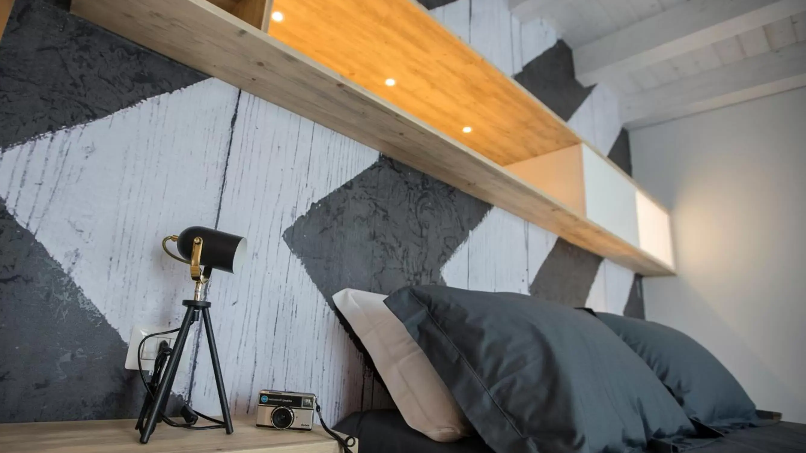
How far into the scene is the vintage film camera, counting from the camera?
(A) 0.99 metres
(B) 2.79 metres
(C) 0.59 metres
(D) 1.67 metres
=> A
Quick one: depth of the gray pillow at (546, 388)?
(A) 2.09 metres
(B) 1.42 metres
(C) 3.08 metres
(D) 0.97 metres
=> D
Tell me how long the vintage film camera is, end to end.
(A) 0.20 metres
(B) 0.10 metres
(C) 0.06 metres
=> B
